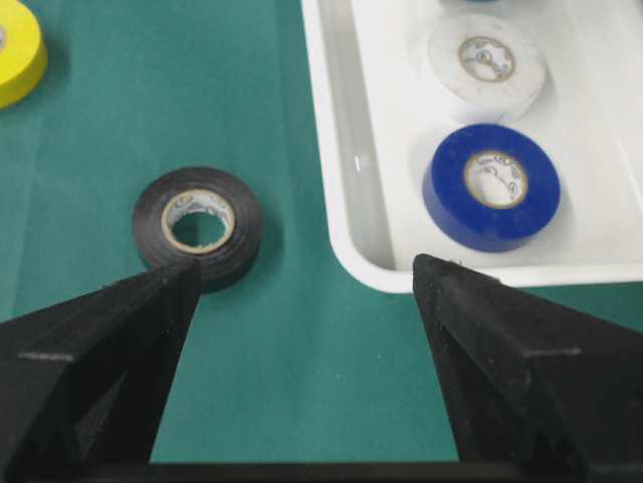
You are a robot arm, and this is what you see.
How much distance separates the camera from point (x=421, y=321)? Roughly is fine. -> 35 cm
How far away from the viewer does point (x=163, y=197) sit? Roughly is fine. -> 34 cm
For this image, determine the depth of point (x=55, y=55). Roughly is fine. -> 39 cm
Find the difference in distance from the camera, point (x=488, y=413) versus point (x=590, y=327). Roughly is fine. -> 2 cm
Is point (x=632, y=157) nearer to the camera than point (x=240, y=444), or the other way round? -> point (x=240, y=444)
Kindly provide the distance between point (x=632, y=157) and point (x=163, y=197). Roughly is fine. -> 29 cm
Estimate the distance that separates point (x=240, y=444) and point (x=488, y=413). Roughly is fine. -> 21 cm
